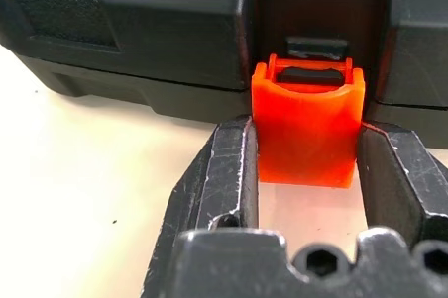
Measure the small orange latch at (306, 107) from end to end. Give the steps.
Real size ≈ 3.7 cm
Opposite edges: (303, 184), (309, 60)
Size in the image = sqrt((309 - 303)^2 + (184 - 60)^2) = 124 px
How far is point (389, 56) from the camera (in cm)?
9.9
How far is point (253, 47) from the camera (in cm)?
10.9
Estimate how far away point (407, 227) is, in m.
0.068
